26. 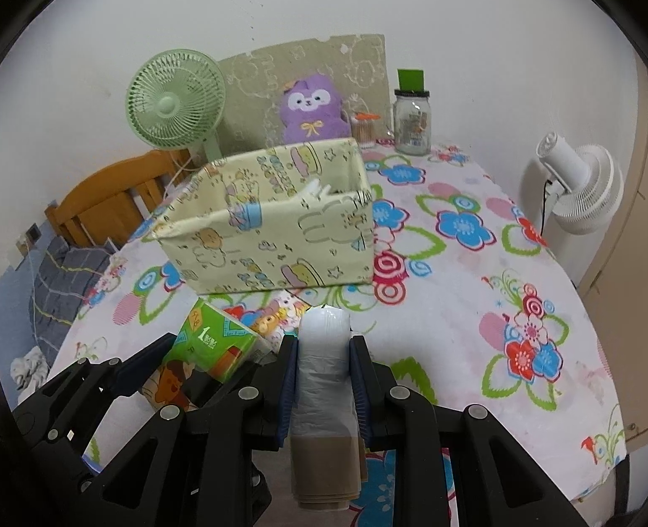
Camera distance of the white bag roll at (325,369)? 4.2 in
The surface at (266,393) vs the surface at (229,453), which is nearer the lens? The surface at (229,453)
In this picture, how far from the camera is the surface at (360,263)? 8.9 in
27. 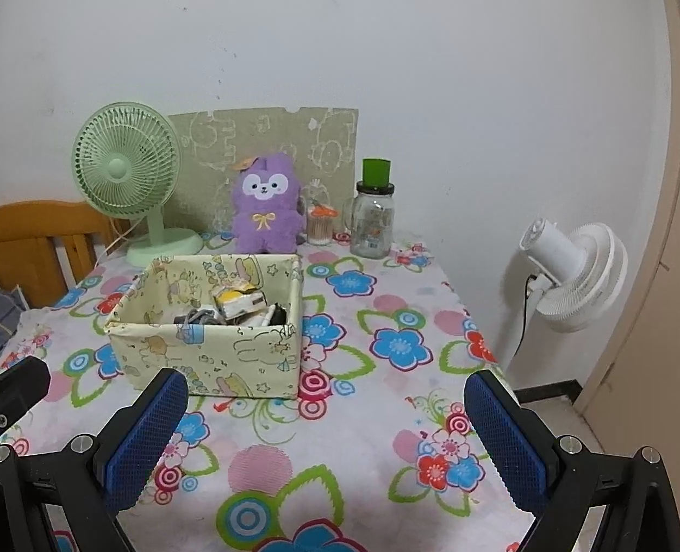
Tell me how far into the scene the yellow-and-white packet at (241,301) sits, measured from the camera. 13.9 in
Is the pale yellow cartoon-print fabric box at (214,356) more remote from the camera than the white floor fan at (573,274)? No
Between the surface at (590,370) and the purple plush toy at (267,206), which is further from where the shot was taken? The surface at (590,370)
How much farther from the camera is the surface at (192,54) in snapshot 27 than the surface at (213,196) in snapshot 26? 10.1 in
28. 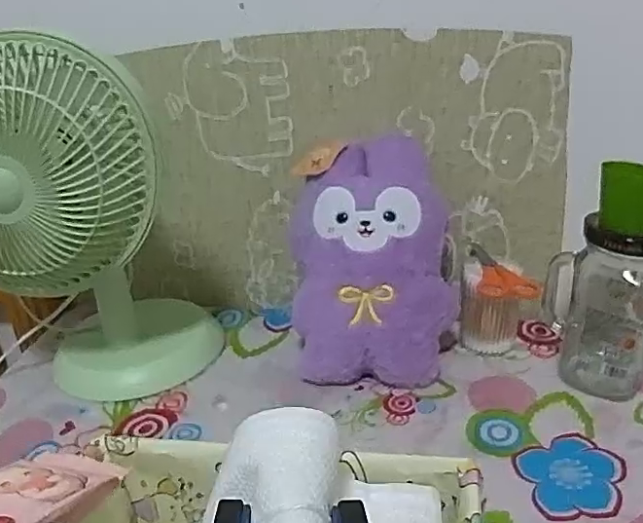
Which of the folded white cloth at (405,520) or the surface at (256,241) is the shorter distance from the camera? The folded white cloth at (405,520)
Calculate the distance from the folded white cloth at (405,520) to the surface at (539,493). 11.3 in
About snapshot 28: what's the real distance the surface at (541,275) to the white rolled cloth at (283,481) 20.8 in
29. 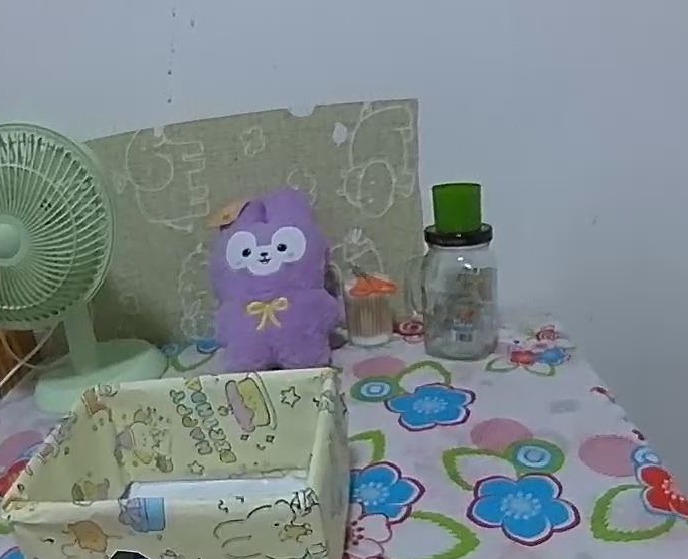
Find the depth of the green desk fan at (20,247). 22.0 in
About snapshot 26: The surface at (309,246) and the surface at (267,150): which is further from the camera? The surface at (267,150)
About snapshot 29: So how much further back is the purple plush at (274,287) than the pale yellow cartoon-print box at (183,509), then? 14.8 in
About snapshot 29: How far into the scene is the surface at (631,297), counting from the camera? 31.6 in
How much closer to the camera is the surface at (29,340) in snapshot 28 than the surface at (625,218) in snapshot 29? 4.3 in
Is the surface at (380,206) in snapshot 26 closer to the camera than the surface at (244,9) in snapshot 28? Yes
